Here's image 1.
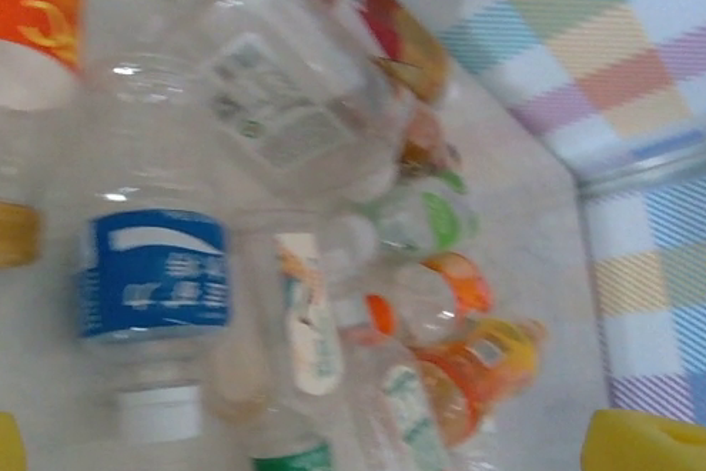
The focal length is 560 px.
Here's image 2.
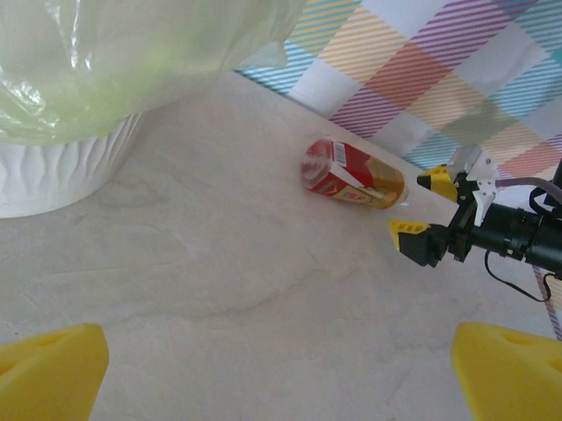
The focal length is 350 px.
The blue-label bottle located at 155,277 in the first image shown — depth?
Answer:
211mm.
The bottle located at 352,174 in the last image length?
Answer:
158mm.
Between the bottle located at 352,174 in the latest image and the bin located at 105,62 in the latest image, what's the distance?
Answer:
334mm.
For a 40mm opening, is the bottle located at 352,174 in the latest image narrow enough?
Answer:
No.
